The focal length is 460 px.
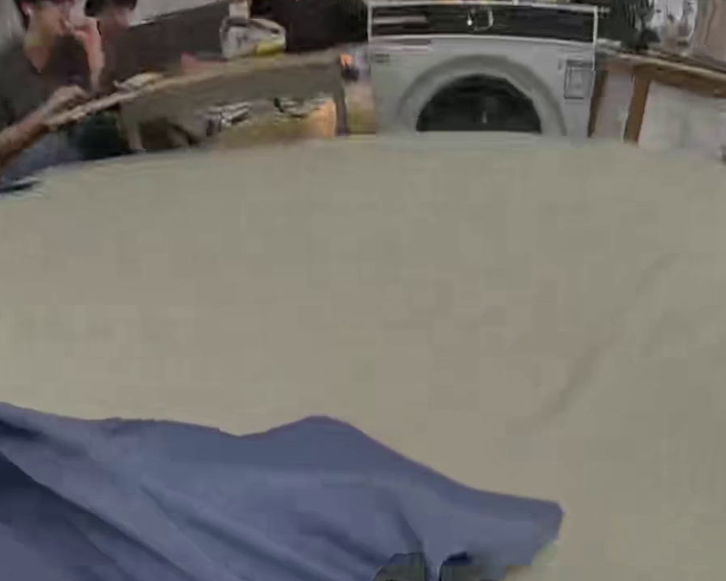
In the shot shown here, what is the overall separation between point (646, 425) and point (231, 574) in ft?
0.890

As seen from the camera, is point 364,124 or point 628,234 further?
point 364,124

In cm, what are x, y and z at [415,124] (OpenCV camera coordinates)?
(13.5, -46.9, 124.9)

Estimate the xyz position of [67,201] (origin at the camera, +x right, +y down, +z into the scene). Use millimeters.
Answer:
(-648, -212, 886)

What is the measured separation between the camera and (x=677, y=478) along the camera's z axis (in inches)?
8.82

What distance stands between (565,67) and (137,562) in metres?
1.259

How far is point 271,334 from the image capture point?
0.395 m

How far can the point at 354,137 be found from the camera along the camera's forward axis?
3.198ft

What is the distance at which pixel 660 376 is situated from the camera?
0.974ft

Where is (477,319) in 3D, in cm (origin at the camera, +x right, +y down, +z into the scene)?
(9.6, 2.3, 38.0)

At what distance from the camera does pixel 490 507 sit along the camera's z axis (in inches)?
8.05

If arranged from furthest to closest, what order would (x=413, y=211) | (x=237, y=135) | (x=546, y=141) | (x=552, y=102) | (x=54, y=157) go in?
(x=237, y=135) > (x=54, y=157) > (x=552, y=102) > (x=546, y=141) > (x=413, y=211)

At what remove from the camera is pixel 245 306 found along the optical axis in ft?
1.433

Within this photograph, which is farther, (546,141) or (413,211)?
(546,141)

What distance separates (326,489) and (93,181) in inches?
41.97

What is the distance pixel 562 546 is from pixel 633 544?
0.042 meters

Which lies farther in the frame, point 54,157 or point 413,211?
point 54,157

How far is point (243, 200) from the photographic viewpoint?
2.272 ft

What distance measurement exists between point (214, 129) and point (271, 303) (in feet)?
5.457

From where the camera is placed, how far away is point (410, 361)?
347mm

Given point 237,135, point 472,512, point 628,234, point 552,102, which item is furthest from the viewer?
point 237,135

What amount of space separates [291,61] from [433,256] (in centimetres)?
81.4

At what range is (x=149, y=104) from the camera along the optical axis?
127.0 centimetres
